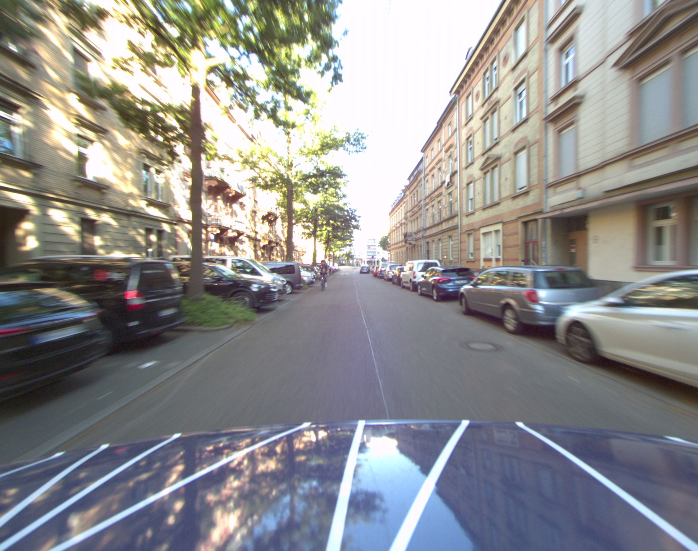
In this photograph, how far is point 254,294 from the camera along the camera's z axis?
9.86m

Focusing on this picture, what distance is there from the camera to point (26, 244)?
11.3m

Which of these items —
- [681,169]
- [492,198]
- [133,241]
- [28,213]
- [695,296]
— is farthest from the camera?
[492,198]

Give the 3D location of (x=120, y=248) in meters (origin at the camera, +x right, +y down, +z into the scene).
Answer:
(-10.97, -1.33, 15.34)

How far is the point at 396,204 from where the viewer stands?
61.0 m

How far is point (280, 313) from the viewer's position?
11.3 metres

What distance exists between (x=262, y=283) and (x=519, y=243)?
12.8m

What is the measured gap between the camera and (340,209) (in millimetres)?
32308

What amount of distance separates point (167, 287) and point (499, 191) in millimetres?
17442

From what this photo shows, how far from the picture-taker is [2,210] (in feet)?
34.1

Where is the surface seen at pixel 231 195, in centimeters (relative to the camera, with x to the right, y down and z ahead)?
(-1022, -700, 2720)

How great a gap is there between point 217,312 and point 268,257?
34439 mm

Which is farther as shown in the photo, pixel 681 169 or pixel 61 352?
pixel 681 169

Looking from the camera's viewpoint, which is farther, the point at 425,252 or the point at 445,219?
the point at 425,252

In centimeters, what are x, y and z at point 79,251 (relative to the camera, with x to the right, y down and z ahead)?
(-1117, -101, 1330)

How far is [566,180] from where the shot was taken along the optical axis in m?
11.8

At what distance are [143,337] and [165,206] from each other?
607 inches

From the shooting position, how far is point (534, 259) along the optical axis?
14562 mm

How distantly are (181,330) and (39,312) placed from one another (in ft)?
9.95

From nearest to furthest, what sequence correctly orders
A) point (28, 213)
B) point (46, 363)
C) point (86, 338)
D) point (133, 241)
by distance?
1. point (46, 363)
2. point (86, 338)
3. point (28, 213)
4. point (133, 241)

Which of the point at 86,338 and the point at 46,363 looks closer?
the point at 46,363

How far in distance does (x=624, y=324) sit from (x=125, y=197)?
63.3 feet

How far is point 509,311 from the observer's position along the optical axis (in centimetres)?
644
